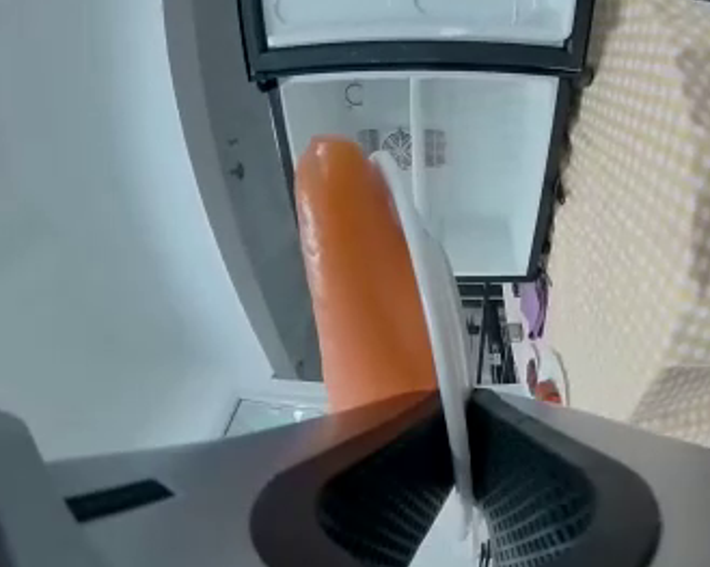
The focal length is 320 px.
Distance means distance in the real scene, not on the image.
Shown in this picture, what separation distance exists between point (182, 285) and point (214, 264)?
0.36 m

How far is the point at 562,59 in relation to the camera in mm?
265

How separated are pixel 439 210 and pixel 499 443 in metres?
0.68

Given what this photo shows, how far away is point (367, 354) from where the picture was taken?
0.376 ft

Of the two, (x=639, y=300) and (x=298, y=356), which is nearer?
(x=639, y=300)

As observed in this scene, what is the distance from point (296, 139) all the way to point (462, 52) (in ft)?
0.89

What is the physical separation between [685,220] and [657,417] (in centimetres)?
24.2

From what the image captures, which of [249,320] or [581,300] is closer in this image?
[581,300]

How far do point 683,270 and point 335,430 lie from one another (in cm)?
27.4

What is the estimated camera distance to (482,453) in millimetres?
96

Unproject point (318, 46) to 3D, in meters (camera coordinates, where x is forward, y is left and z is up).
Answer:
(0.329, 0.058, 0.265)

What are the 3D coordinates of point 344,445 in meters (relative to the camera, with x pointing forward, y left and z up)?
(0.079, 0.004, -0.039)

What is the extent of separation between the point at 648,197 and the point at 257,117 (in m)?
3.52

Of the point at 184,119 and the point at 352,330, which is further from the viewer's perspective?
the point at 184,119

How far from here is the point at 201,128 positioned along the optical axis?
1.35m

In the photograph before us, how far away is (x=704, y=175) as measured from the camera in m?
0.14

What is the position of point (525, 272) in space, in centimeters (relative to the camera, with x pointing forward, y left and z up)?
(54.1, -30.8, 1.5)

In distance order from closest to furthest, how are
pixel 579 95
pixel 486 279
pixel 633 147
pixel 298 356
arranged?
pixel 633 147
pixel 579 95
pixel 486 279
pixel 298 356

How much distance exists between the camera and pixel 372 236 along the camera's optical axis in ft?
0.37

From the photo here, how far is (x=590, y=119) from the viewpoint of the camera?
31.0 centimetres

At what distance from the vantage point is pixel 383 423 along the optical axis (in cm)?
8.9

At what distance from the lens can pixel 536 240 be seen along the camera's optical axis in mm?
490

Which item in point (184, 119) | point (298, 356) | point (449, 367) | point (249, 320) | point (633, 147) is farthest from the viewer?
point (298, 356)
